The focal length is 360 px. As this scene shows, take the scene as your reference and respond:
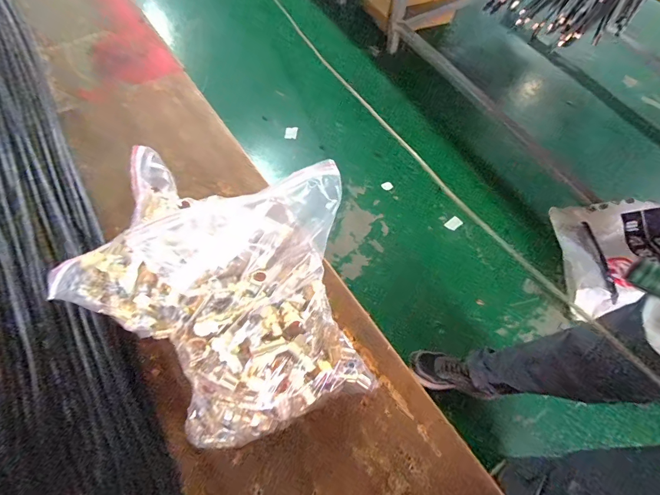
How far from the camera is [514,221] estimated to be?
137.7 cm

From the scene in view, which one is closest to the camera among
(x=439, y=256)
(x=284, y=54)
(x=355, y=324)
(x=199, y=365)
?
(x=199, y=365)

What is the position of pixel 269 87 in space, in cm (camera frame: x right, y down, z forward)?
(-25.7, -68.1, 153.7)

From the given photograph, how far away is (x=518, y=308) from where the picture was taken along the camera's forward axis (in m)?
1.16

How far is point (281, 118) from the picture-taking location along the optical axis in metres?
1.51

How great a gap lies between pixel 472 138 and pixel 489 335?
749mm

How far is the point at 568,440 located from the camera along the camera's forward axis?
98.3cm

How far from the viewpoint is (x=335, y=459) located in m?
0.34

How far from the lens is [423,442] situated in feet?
1.14

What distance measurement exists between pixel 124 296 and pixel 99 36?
1.680 feet

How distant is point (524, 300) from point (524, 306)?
0.02 metres

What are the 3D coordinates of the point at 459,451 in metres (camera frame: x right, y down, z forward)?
(0.123, 0.193, 0.343)

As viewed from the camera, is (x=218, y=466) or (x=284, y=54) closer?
(x=218, y=466)

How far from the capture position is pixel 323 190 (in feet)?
1.10

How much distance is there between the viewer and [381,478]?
0.33 m

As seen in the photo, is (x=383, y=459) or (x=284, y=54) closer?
(x=383, y=459)

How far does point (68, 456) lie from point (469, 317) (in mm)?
1078

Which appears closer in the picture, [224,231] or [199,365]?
[199,365]

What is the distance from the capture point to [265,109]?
1.50 m

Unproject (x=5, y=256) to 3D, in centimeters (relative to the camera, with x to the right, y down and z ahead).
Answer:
(-37.6, 1.0, 41.8)

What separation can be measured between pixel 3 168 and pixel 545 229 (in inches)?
58.93

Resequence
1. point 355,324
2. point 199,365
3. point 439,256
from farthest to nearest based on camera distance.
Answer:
point 439,256
point 355,324
point 199,365

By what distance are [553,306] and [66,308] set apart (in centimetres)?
126.3
